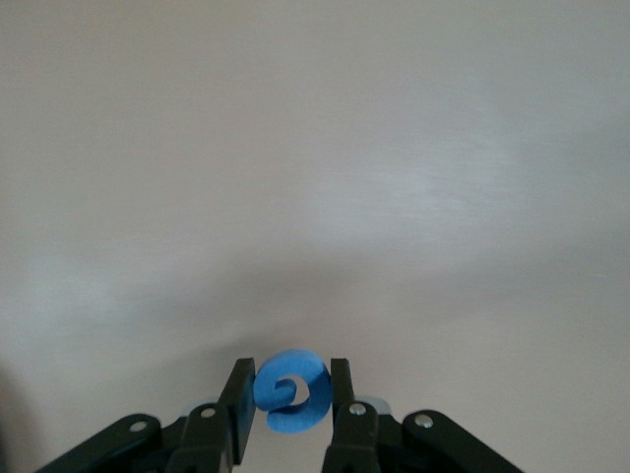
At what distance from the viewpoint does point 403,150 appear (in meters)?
0.255

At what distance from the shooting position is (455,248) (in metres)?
0.254

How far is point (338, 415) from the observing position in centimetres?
11.5

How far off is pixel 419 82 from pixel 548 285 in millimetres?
160

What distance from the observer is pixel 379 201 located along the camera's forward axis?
0.256m

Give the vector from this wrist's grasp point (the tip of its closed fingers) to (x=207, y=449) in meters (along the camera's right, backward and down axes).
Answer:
(-0.016, 0.072, -0.008)

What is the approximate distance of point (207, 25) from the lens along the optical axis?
26.1 cm

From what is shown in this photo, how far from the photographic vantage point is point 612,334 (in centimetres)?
24.8

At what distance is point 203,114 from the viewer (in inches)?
10.34

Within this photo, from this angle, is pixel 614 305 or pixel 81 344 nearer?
pixel 614 305

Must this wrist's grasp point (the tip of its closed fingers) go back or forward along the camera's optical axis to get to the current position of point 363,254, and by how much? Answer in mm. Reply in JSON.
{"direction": "forward", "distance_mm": 94}

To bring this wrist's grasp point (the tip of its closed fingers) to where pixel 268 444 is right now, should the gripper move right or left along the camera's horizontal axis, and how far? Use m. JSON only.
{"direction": "left", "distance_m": 0.023}

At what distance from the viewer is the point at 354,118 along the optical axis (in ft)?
0.841

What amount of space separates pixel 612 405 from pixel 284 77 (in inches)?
12.15

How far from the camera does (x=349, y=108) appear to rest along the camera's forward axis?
256mm

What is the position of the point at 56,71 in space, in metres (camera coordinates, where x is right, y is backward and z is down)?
(-0.186, -0.269, -0.119)

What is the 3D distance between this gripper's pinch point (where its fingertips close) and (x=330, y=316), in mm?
98

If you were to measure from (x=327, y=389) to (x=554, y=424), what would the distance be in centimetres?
20.1

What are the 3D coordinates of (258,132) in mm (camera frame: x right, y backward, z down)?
(-40, -261, -72)

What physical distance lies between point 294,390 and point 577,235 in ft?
0.710

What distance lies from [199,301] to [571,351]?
25.3cm

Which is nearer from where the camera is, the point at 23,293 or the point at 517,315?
the point at 517,315

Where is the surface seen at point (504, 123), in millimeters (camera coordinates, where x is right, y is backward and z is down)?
(124, -250, -76)

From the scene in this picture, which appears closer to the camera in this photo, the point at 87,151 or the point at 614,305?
the point at 614,305

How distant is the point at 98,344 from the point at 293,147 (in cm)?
19.7
